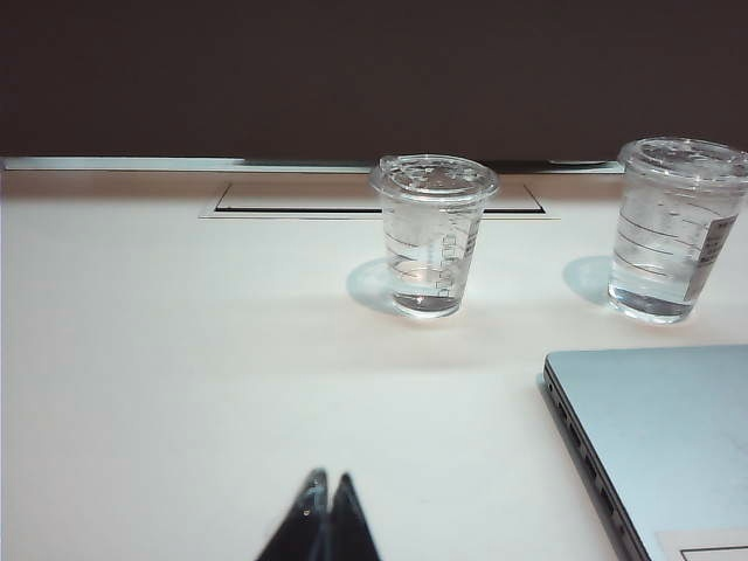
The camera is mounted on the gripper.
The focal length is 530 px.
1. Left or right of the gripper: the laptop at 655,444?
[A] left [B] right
B
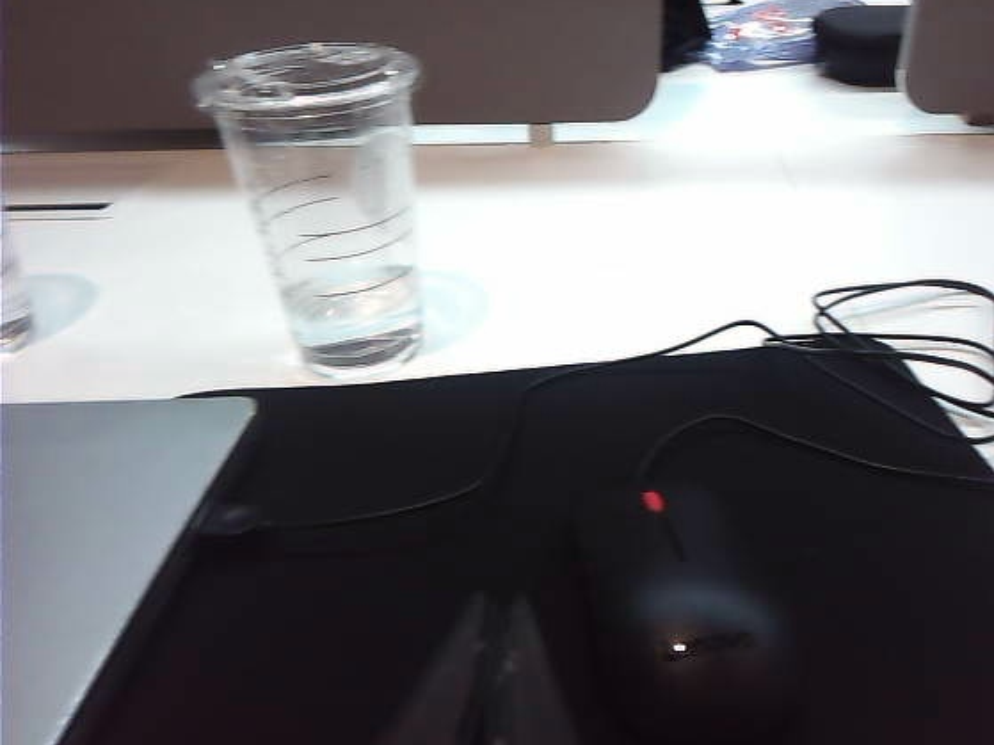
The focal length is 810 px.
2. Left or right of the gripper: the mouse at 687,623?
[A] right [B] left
A
